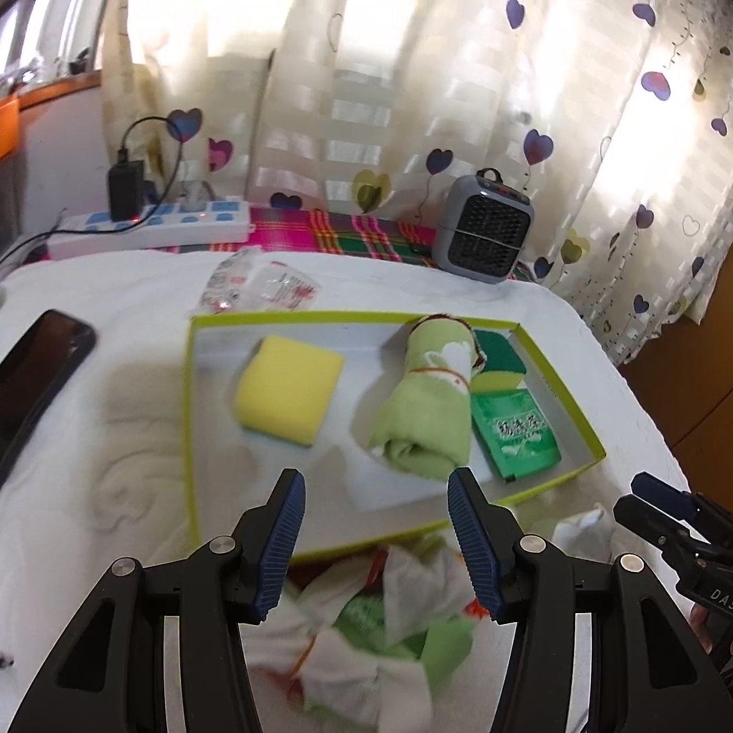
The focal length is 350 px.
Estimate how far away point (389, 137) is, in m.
0.386
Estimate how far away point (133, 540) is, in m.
0.136
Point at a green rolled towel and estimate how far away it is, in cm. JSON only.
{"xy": [427, 404], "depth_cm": 19.2}
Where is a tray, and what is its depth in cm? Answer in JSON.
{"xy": [558, 392], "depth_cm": 27.1}
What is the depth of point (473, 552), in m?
0.085
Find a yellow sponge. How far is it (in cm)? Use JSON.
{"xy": [288, 390], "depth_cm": 18.7}
